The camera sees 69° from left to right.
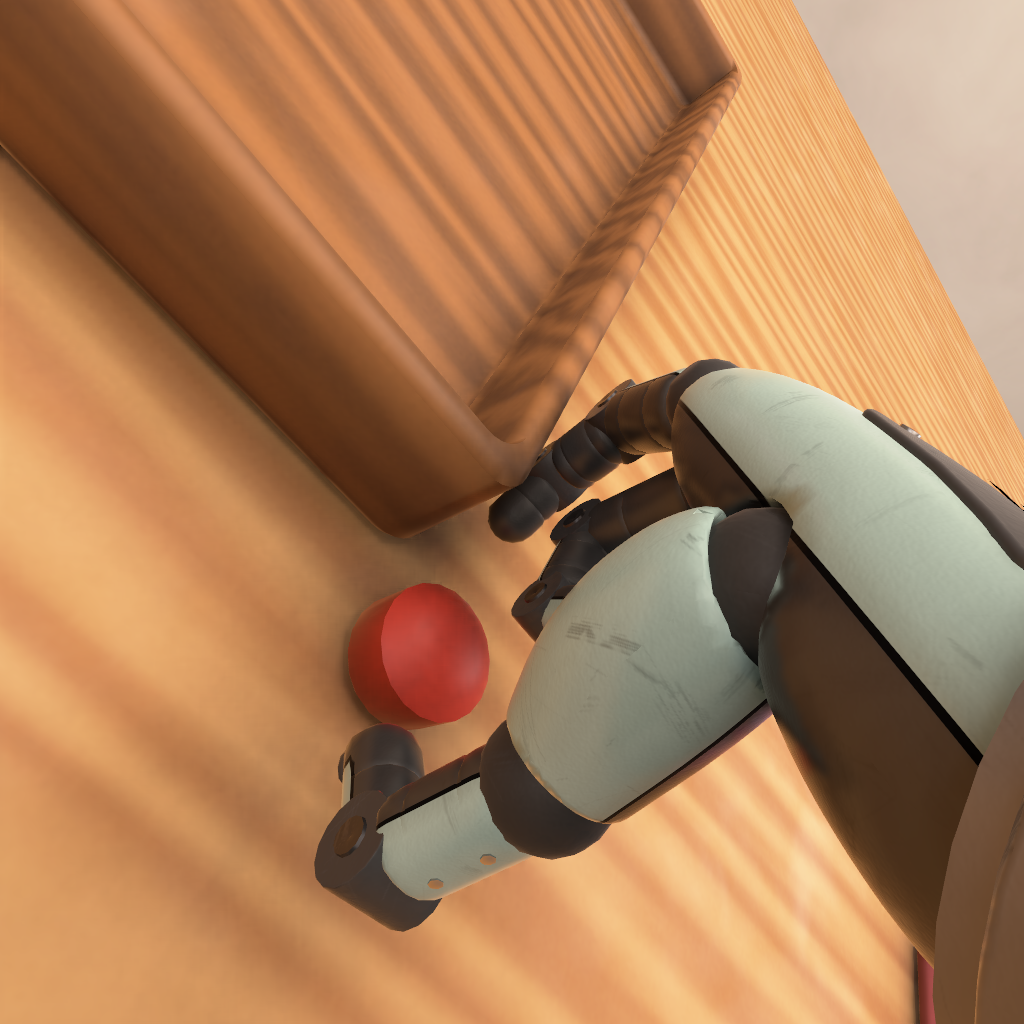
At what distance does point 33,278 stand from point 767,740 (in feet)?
0.813

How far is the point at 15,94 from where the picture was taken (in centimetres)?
12.1

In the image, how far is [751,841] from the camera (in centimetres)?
23.1

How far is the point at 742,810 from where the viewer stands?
0.233 metres

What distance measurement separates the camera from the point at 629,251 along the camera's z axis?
215mm

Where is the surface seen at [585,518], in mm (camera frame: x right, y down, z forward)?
(15, 1, 152)

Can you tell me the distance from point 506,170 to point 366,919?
0.216 metres

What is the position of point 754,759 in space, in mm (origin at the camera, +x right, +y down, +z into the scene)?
(82, 83, 249)

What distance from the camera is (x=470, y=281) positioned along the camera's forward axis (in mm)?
207

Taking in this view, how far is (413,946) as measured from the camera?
0.138 m

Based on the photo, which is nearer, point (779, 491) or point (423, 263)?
point (779, 491)

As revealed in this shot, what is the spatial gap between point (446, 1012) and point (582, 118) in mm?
303

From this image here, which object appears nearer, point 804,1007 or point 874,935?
point 804,1007

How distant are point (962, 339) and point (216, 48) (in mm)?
1059

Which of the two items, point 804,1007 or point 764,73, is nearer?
point 804,1007

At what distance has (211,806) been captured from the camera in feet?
0.397

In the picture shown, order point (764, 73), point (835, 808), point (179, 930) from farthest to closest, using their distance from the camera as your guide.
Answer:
point (764, 73) → point (179, 930) → point (835, 808)

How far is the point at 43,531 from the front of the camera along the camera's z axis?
0.382ft

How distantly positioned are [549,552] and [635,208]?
0.131 metres

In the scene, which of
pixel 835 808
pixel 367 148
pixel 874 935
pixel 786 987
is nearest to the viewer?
pixel 835 808

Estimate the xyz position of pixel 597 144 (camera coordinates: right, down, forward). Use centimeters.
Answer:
(3.5, -15.0, 30.2)

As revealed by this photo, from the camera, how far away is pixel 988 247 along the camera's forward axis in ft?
6.349

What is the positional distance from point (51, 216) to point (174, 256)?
0.082 ft
